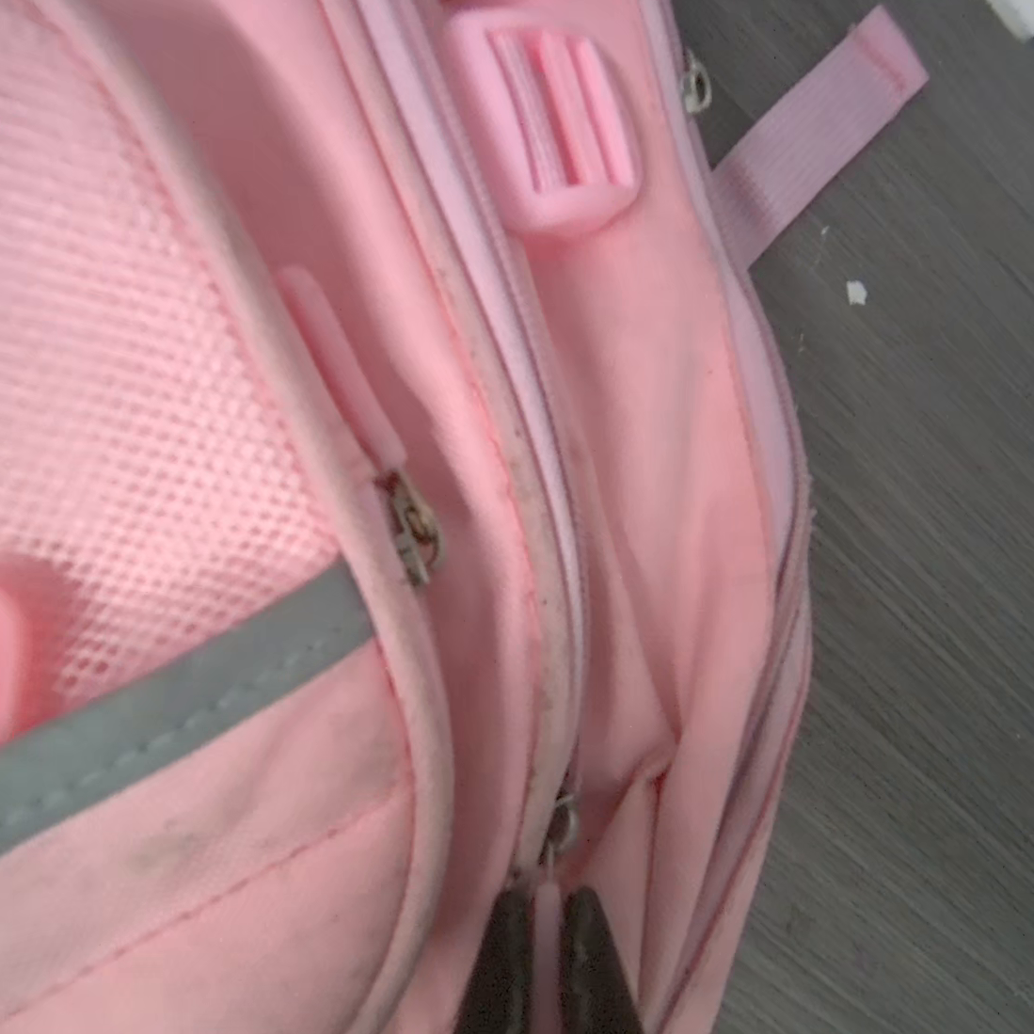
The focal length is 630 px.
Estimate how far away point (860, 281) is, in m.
0.20
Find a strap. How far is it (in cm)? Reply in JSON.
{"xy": [857, 89], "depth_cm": 20.1}
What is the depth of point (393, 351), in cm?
8.4
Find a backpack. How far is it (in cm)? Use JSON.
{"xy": [248, 509], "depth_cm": 7.3}
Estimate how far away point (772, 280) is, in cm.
19.1
